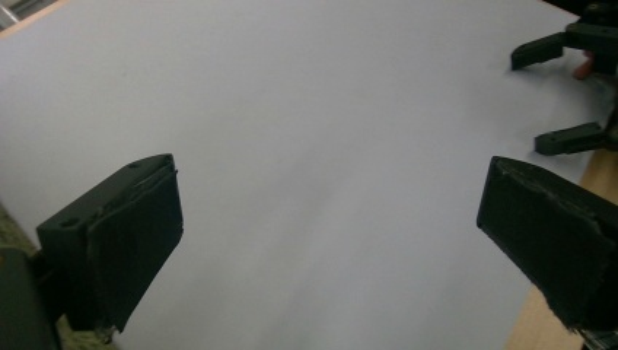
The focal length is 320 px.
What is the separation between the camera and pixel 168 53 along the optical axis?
0.306m

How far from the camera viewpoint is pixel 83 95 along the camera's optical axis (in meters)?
0.281

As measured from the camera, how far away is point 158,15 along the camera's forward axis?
329 mm

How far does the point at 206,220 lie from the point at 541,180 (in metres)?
0.208

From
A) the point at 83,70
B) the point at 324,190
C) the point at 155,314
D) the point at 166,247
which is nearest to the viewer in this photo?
the point at 166,247

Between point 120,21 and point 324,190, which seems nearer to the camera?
point 324,190

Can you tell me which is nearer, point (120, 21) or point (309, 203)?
point (309, 203)

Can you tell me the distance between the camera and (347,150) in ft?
0.855

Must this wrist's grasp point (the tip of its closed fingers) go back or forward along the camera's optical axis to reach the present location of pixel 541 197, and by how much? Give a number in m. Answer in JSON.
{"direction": "back", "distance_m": 0.043}

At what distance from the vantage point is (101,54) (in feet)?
0.996

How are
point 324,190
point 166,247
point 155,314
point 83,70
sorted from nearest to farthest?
point 166,247
point 155,314
point 324,190
point 83,70

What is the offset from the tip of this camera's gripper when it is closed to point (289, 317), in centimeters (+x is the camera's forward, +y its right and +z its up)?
(9.4, -2.3, -8.7)

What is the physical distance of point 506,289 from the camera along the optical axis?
0.709 ft

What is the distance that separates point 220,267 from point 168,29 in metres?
0.249

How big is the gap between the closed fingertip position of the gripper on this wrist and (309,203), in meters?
0.129

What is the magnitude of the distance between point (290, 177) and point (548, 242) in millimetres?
193

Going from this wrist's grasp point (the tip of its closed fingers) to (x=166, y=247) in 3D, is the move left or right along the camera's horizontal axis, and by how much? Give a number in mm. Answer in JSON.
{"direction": "left", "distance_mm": 47}

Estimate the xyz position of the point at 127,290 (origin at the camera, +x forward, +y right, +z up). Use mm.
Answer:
(68, -39, -25)

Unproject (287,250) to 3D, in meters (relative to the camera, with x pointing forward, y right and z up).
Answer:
(0.225, -0.014, -0.054)

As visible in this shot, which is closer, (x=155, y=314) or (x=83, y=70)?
(x=155, y=314)

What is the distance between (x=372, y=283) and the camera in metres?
0.215

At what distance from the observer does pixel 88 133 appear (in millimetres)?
264

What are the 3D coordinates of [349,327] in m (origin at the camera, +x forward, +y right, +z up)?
(0.204, 0.027, -0.099)

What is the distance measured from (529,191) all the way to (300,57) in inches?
10.51

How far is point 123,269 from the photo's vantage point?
2.63 inches

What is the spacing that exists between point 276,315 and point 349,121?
0.164 metres
